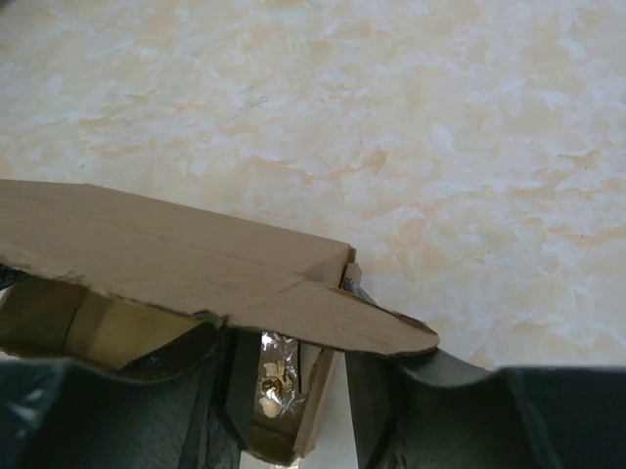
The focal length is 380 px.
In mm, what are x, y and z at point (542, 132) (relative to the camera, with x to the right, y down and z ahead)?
(165, -76, 273)

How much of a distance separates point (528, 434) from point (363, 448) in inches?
3.30

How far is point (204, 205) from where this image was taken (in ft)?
0.915

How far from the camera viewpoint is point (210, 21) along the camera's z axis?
0.365 meters

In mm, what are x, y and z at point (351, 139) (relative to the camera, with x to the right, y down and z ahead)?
(29, -74, 289)

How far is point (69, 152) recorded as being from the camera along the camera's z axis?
1.036 ft

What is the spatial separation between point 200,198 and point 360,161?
0.121m

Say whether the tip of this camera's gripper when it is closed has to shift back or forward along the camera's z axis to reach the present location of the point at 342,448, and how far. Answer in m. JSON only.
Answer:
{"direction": "forward", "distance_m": 0.056}

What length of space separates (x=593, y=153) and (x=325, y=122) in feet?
0.623

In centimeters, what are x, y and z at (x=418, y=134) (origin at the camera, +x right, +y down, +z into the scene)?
(7.8, -7.7, 28.4)

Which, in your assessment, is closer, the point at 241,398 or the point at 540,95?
the point at 241,398

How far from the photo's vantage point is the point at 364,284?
241mm

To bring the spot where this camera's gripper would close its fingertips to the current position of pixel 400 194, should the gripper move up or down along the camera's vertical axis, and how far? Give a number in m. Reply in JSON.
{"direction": "up", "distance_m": 0.050}

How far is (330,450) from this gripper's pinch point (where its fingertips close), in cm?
11.1

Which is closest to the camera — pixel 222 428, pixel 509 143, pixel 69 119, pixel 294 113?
pixel 222 428

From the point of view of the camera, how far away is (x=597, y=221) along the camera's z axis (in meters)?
0.241

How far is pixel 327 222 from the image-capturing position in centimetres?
26.2

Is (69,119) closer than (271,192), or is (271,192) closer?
(271,192)

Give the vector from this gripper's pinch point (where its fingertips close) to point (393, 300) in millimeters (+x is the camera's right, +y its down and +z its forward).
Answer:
(53, 18, 86)

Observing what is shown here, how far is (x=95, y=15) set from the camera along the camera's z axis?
1.284 feet

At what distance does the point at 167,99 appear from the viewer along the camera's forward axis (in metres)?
0.329

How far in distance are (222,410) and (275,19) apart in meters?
0.366

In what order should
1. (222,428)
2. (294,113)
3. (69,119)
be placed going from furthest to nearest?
(69,119) > (294,113) > (222,428)

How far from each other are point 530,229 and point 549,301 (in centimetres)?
4.7

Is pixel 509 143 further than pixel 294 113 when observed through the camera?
No

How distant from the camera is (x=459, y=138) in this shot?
0.278 m

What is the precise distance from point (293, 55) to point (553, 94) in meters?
0.210
